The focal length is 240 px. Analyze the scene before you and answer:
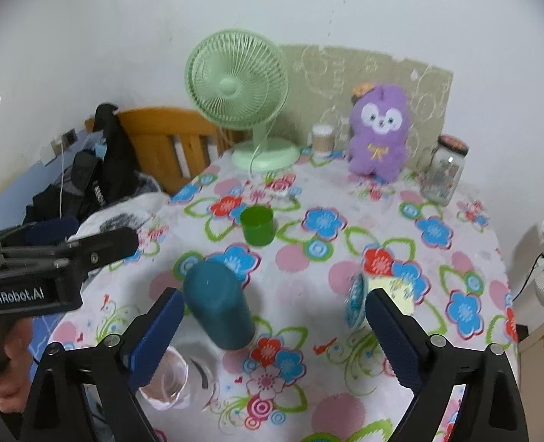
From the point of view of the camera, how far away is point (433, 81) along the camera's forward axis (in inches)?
14.94

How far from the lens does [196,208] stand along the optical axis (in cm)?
45.6

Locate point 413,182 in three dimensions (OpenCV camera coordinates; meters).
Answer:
(0.339, -0.094, 0.491)

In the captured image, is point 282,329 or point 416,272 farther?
point 416,272

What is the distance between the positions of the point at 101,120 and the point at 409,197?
3.712 ft

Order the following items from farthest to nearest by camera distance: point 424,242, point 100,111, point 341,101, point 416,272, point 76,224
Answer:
point 100,111 → point 341,101 → point 424,242 → point 416,272 → point 76,224

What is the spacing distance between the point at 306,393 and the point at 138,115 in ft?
3.178

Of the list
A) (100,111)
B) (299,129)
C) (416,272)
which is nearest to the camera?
(416,272)

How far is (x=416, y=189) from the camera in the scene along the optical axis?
1.533ft

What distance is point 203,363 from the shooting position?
235 mm

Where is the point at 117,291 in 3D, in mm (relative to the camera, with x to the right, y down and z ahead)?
(-248, 112, 311)

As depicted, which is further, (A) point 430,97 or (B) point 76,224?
(A) point 430,97

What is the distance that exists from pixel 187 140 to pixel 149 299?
0.601 meters

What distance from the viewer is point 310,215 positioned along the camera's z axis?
0.421 metres

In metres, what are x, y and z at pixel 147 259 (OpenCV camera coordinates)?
(-0.213, 0.064, 0.362)

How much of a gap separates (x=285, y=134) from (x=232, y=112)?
24.6cm

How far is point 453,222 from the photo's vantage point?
382mm

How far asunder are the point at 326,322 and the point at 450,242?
285 millimetres

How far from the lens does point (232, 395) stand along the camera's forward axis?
207 mm

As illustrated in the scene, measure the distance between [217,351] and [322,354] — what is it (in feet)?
0.409

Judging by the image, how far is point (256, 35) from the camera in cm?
32.0

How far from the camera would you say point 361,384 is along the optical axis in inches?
8.03

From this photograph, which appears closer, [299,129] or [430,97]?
[430,97]
